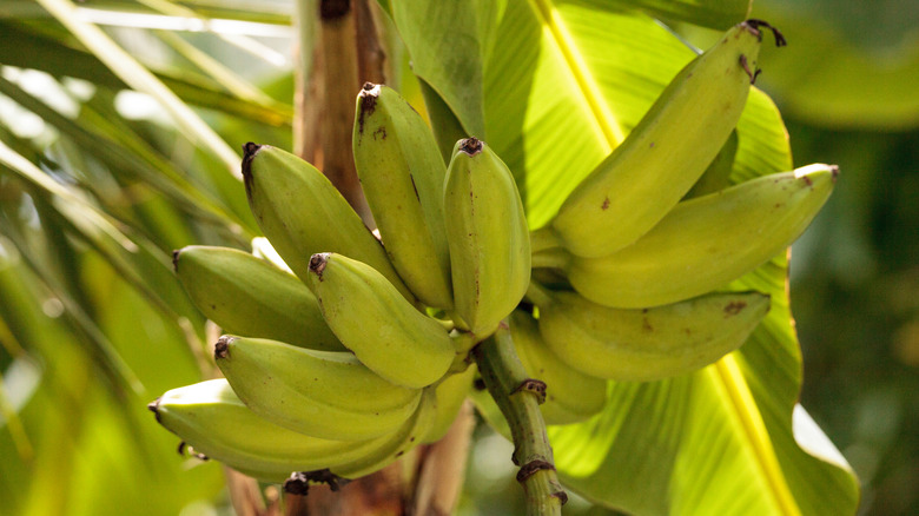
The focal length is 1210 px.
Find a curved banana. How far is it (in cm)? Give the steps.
Location: (255, 435)
Opposite edges: (149, 407), (391, 447)
Size in the image = √((391 − 149)² + (447 − 407)²) = 245 px
Actual size ≈ 11.8 cm
Depth = focal length × actual size ÷ size in the image = 1210 × 11.8 ÷ 245 = 58.3 cm
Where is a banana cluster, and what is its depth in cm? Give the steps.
Location: (465, 275)
Opposite edges: (150, 407), (833, 166)
Size in the image = √((833 − 150)² + (407 − 166)²) = 724 px
Actual size ≈ 35.6 cm
Depth = focal length × actual size ÷ size in the image = 1210 × 35.6 ÷ 724 = 59.5 cm
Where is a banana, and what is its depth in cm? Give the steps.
Location: (706, 242)
Opposite edges: (583, 296), (838, 171)
Size in the image = √((838 − 583)² + (296 − 171)²) = 284 px
Actual size ≈ 14.3 cm
Depth = focal length × actual size ÷ size in the image = 1210 × 14.3 ÷ 284 = 60.9 cm
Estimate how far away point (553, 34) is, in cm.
79.8
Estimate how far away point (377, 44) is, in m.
0.784
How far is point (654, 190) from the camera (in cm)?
59.2
